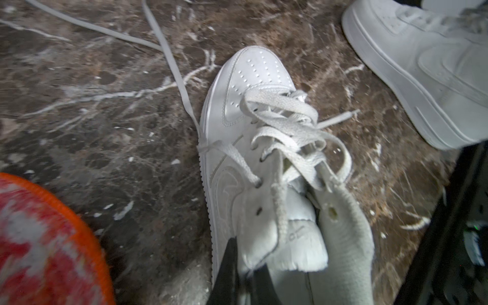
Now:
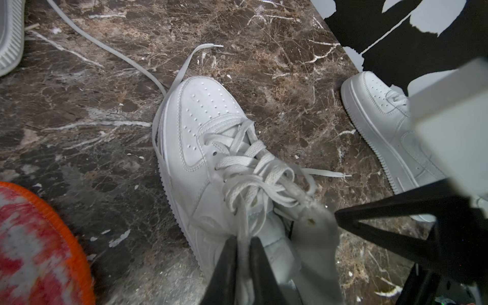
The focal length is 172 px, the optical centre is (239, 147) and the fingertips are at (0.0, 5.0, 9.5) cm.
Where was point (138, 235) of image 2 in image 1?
[143, 205]
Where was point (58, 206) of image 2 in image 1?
[54, 188]
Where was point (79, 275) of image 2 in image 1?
[88, 248]
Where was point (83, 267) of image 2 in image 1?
[90, 240]
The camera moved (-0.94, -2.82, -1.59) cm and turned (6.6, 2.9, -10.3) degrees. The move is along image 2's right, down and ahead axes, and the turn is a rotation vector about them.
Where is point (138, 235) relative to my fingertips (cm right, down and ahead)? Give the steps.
In image 1: (143, 205)
Lens distortion: small, but non-square pixels can throw off triangulation
Depth ≈ 16.1 cm
Right of the camera ≈ -9.5 cm
Down from the camera ≈ 7.7 cm
Offset = (right, down, depth) − fingertips = (-9.5, 7.7, 16.1) − (0.0, 5.0, 9.5) = (-9.5, 2.7, 6.6) cm
Between the fingers? no
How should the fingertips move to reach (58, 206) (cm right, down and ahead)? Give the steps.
In image 1: (54, 188)
Lens distortion: small
Corrected for the turn = (54, 188) rotated by (-6.6, -2.9, 10.3) degrees = (22, 175)
Parallax in x = 22 − 58 = -36 px
Pixels from centre = 22 − 239 = -217 px
Depth = (focal length × move right − pixels from centre × move ahead) / parallax = (172 × (-0.94) − (-217) × (-1.59)) / (-36) = (-161.68 − 345.03) / (-36) = -506.71 / (-36) = 14.1 cm
Right of the camera ≈ -15.0 cm
Down from the camera ≈ 4.5 cm
Offset = (right, down, depth) − fingertips = (-15.0, 4.5, 14.1) − (0.0, 5.0, 9.5) = (-15.0, -0.5, 4.6) cm
Between the fingers? no
